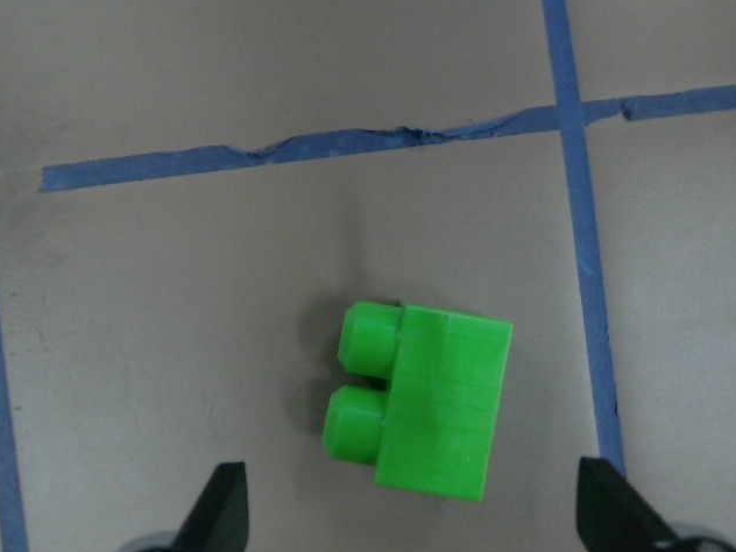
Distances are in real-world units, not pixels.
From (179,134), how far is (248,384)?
103 mm

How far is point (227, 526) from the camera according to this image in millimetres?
126

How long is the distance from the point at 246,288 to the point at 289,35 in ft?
0.335

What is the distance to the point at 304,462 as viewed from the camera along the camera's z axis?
218mm

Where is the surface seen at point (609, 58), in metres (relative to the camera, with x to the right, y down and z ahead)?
(0.099, -0.089, 0.221)

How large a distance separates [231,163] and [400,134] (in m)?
0.068

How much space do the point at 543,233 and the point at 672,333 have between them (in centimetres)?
6.8

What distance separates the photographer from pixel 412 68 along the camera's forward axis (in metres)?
0.218

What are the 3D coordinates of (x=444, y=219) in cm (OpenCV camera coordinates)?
(3.1, -2.3, 21.9)

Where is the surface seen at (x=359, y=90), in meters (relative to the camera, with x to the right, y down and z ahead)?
(-0.003, -0.074, 0.217)

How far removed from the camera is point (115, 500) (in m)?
0.215

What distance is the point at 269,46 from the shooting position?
0.216 m

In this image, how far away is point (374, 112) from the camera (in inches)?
8.56

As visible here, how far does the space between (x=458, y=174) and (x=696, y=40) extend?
0.114 meters

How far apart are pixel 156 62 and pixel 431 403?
6.64 inches

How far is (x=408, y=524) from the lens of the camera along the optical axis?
0.720 feet

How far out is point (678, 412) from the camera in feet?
0.731

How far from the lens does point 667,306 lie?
0.730 feet
